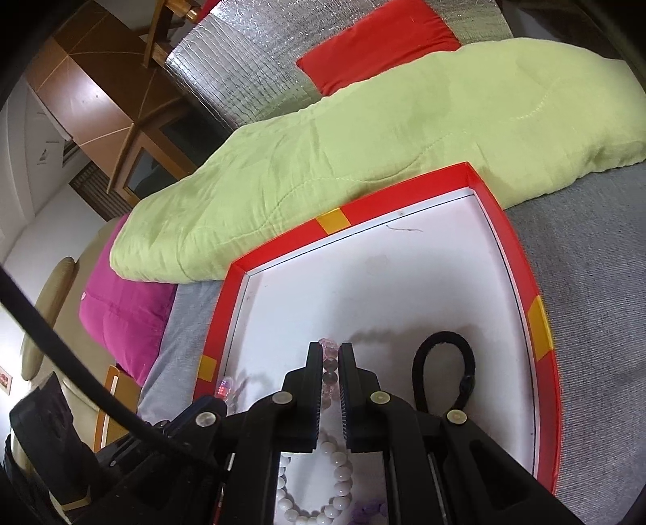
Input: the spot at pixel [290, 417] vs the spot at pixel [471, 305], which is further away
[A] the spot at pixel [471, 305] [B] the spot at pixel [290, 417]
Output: A
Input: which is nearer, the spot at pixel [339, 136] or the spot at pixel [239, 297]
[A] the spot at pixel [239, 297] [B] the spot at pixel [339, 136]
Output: B
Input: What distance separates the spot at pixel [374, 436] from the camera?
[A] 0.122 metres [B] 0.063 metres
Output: B
